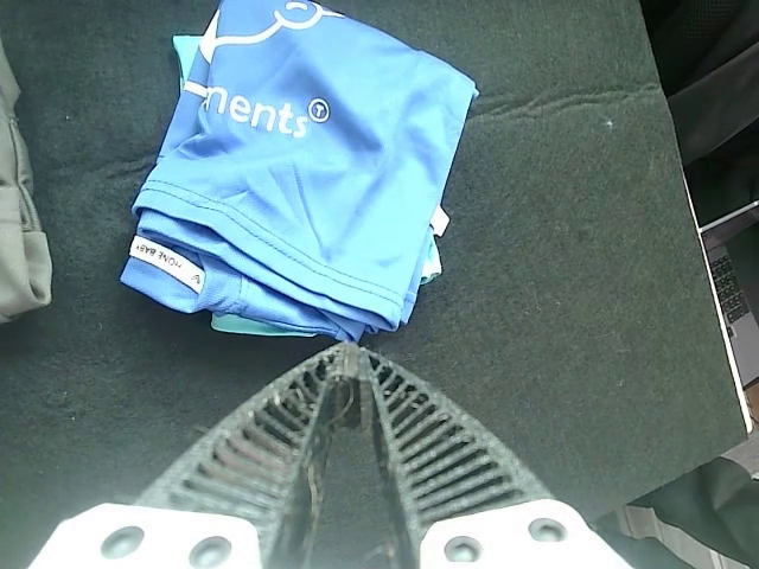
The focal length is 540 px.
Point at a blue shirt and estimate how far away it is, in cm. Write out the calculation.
Position in the image: (308, 179)
Opposite edges: (254, 321), (360, 22)
Size in pixels = √((360 − 254)² + (321 − 22)²) = 317 px
True size ≈ 18.9 cm
Distance = focal length × true size / size in pixels = 540 × 18.9 / 317 = 32.2 cm
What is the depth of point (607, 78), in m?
0.445
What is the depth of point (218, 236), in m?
0.275
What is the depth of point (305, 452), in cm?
9.7
